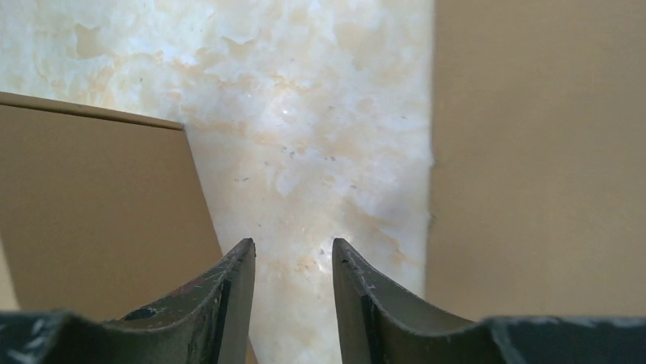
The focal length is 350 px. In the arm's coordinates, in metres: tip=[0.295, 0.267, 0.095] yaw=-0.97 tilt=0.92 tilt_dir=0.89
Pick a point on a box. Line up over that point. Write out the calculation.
Box: pixel (87, 230)
Where the gripper would land: (340, 229)
Error right in the image ≈ -0.100 m
Error up in the image ≈ 0.004 m
Image right, in the arm's axes = (cos(yaw), sin(yaw)) = (cos(-0.97), sin(-0.97)) = (0.565, -0.825)
Image up, in the arm's axes = (-sin(yaw), cos(yaw)) = (0.825, 0.565)
Move = error right × image right + error up × image up = -0.100 × (0.565, -0.825) + 0.004 × (0.825, 0.565) = (-0.053, 0.085) m
Target = tip + move = (0.295, 0.267) + (-0.053, 0.085) = (0.242, 0.352) m
Length of the move = √((-0.053)² + 0.085²) = 0.100 m
Lined up before moving (within 0.02 m)? 0.100 ≥ 0.02, so no
